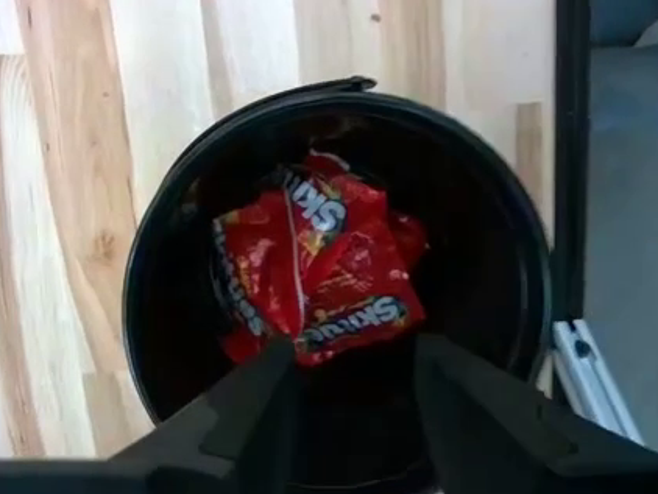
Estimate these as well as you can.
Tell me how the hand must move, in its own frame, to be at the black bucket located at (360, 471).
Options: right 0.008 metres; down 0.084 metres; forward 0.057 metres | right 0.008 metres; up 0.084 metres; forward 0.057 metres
right 0.008 metres; down 0.084 metres; forward 0.057 metres
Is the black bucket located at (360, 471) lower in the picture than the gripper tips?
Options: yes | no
yes
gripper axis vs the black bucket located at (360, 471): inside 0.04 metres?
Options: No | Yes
No
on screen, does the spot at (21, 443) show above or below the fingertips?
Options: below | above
below
